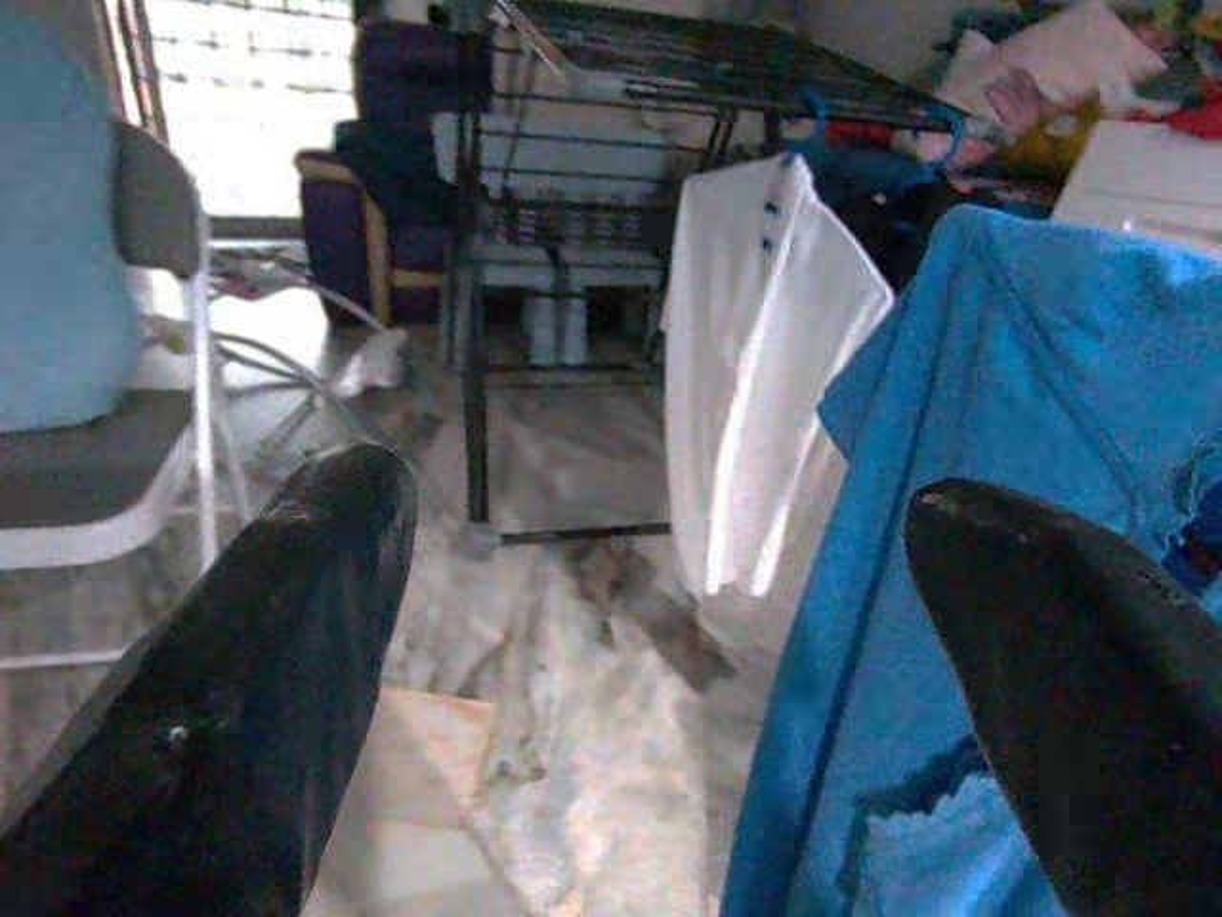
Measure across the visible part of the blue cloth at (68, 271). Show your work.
Real span: about 39.3 cm
Opposite edges: (68, 58), (68, 425)
Span in pixels = 425 - 58 = 367 px
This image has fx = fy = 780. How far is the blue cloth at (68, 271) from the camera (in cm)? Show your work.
Distance from the camera = focal length * real span / span in pixels = 780 * 39.3 / 367 = 83.5 cm
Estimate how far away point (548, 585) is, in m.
1.318
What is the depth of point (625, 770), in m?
1.015
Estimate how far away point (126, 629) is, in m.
1.108
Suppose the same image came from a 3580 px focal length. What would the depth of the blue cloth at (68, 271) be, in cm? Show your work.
Distance from the camera = focal length * real span / span in pixels = 3580 * 39.3 / 367 = 383.4 cm
